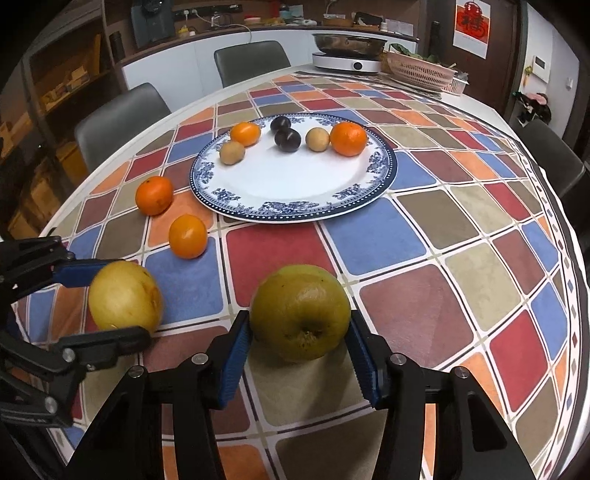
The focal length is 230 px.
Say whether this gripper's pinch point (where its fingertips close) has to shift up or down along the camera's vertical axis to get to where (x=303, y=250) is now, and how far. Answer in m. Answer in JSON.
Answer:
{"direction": "up", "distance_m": 0.039}

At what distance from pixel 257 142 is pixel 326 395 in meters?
0.265

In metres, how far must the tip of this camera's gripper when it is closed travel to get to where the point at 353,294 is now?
0.037

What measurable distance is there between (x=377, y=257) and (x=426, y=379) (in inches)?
3.87

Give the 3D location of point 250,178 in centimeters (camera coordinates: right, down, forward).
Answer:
(-4.6, -7.3, 20.7)

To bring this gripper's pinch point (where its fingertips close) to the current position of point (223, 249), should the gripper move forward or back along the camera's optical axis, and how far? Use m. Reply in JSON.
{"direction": "forward", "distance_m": 0.034}

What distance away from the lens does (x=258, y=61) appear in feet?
2.211

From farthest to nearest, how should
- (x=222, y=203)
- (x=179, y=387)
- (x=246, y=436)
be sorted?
(x=222, y=203)
(x=246, y=436)
(x=179, y=387)

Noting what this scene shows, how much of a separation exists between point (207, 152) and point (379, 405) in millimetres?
276

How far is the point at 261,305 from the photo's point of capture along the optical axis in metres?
0.099

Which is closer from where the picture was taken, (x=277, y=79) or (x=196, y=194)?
(x=196, y=194)

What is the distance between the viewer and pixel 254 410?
101 mm

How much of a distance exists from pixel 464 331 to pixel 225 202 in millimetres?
204

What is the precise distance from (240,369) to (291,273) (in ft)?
0.165

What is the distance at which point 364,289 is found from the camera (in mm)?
140

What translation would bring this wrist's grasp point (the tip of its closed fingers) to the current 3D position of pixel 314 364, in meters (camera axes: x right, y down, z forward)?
(0.008, 0.024, -0.014)

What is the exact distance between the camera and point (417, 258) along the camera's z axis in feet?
0.498

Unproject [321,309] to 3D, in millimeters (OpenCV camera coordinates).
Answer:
(10, 23, 94)

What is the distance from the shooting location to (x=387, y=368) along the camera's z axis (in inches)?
2.85

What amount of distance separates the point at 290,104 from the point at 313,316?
1.274 feet

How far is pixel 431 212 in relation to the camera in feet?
0.586

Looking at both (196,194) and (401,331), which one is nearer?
(401,331)

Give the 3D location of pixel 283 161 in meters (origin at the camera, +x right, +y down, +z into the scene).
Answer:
(-0.015, -0.096, 0.222)

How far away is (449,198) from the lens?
0.621 ft

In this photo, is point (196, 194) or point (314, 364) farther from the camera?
point (196, 194)

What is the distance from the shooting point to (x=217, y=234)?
17.2 cm

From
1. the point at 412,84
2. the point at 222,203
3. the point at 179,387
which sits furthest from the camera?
the point at 412,84
